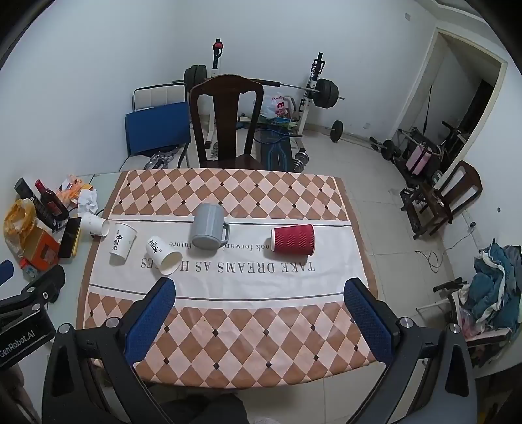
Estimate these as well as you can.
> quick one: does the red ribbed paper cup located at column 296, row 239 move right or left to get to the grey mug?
left
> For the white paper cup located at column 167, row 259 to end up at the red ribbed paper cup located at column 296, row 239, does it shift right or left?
right
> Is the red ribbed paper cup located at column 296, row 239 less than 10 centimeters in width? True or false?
true
